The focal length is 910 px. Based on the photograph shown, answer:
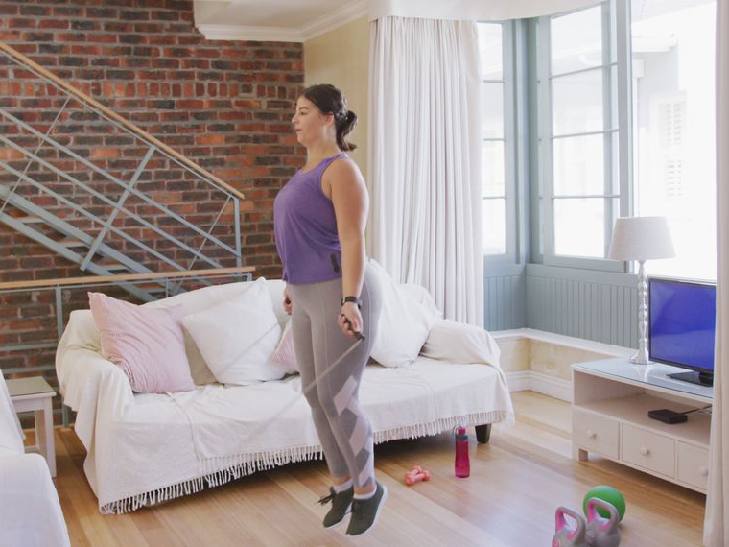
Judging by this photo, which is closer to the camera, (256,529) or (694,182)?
(256,529)

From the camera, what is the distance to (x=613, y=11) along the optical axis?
5190 mm

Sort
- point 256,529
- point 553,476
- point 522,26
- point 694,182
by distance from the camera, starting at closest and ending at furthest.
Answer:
point 256,529 < point 553,476 < point 694,182 < point 522,26

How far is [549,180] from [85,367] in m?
3.19

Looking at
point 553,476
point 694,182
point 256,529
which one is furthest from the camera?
point 694,182

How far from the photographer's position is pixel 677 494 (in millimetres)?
3803

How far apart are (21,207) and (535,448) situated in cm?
303

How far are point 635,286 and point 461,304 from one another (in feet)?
3.19

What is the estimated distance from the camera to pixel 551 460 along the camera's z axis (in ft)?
14.1

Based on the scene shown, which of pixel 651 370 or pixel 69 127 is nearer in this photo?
pixel 651 370

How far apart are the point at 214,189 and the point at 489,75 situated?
1.89 m

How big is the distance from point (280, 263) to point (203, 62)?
4.54 feet

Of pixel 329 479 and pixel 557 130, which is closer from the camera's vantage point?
pixel 329 479

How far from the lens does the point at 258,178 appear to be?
5989 millimetres

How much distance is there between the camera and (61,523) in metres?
2.19

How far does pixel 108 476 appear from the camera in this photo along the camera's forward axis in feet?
11.7

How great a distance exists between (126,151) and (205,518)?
2.76 m

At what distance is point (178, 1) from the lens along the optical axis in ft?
18.5

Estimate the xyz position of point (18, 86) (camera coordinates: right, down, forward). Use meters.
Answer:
(-2.01, -1.08, 5.25)

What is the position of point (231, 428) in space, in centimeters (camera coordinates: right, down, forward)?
(-55, 65, 379)

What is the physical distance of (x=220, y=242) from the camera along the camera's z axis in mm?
5756

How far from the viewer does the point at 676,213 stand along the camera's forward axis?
4.98m

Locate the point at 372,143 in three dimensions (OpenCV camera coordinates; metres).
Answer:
(0.04, -0.73, 5.11)
